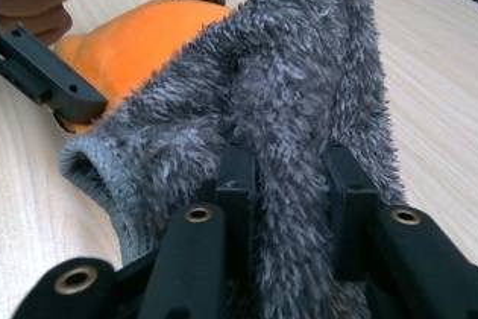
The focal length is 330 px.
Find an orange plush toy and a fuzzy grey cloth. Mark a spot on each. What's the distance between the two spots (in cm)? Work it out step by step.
Orange plush toy: pixel (114, 55), depth ≈ 15.0 cm
Fuzzy grey cloth: pixel (275, 78), depth ≈ 9.7 cm
Difference in the image plane ≈ 7.2 cm
Depth difference = 15.0 − 9.7 = 5.3 cm
Straight-line distance = √(difference in the image plane² + depth difference²) = √(7.2² + 5.3²) = 8.9 cm
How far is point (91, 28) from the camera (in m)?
0.30
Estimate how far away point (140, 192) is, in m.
0.10
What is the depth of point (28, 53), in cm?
13.5
